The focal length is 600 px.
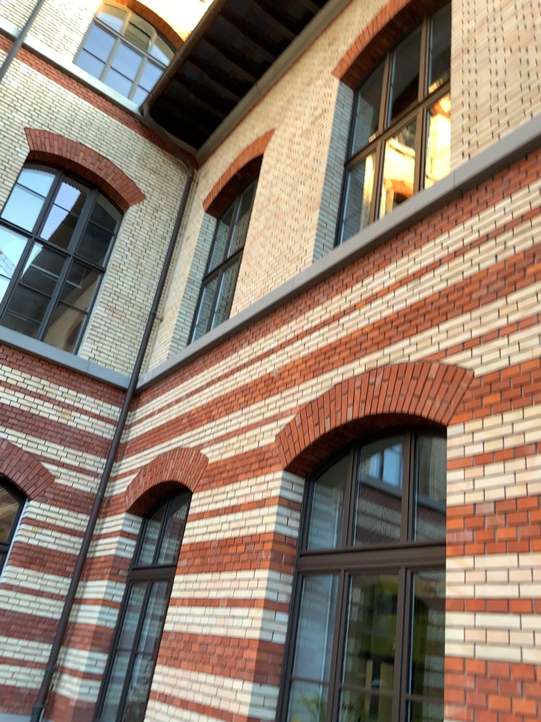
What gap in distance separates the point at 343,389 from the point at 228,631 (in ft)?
6.90

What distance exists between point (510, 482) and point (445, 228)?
2.11m

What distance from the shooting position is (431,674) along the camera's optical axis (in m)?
3.63

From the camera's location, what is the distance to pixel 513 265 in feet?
12.4

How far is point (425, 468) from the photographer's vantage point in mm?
4137

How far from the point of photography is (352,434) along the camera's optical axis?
4.61m

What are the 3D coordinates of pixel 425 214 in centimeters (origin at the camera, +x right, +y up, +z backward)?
(125, 112, -481)

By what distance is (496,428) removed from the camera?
3420 mm

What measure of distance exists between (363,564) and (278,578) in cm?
81

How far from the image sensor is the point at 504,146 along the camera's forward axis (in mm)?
4199

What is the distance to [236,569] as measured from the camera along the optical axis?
492 centimetres

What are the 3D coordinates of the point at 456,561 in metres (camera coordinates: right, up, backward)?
(1.02, -1.13, -3.26)

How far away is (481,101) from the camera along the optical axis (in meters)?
4.57

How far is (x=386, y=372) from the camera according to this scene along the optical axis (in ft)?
14.6

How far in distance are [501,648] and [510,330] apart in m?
1.76

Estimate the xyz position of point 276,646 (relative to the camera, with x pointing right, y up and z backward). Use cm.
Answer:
(5, -216, -443)
